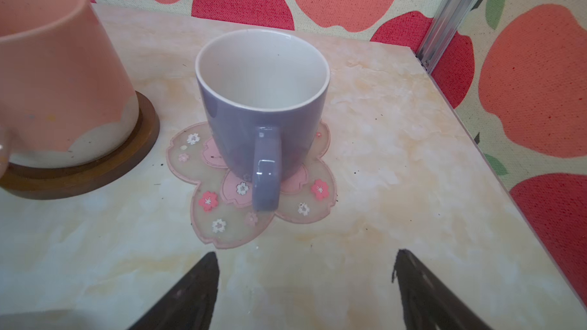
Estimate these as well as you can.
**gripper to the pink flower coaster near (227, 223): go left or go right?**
left

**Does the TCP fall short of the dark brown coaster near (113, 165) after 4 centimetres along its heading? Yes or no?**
yes

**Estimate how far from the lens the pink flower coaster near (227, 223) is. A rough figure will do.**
16 centimetres

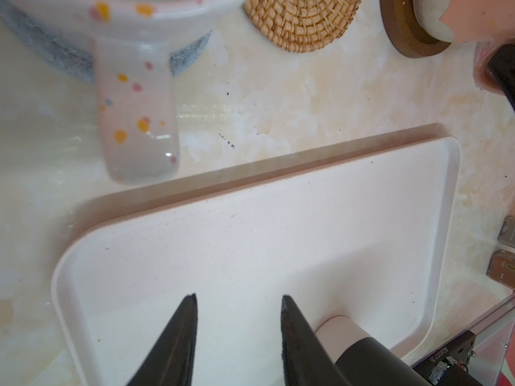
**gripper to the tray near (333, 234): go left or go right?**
right

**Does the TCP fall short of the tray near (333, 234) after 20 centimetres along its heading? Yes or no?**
no

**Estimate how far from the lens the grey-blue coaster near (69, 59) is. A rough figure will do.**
12 centimetres

